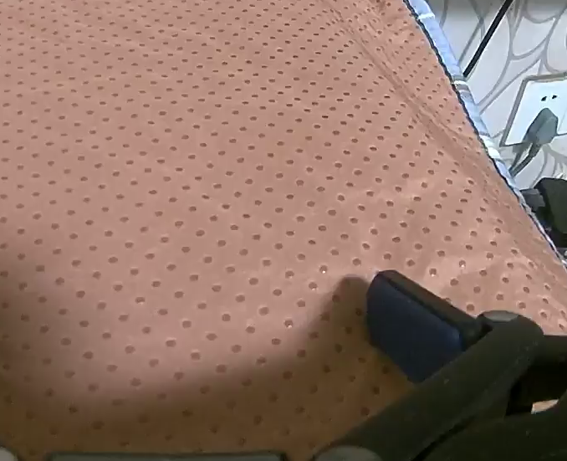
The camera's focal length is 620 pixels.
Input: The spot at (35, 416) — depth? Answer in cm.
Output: Somewhere near 12.8 cm.
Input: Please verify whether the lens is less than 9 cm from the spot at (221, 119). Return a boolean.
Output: False
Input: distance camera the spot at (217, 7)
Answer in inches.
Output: About 10.9 in from the camera.
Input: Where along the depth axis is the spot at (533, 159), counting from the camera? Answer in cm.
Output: I'd say 71.2 cm.
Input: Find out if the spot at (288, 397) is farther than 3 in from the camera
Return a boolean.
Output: True
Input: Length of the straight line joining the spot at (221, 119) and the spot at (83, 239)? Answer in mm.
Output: Just about 72 mm.
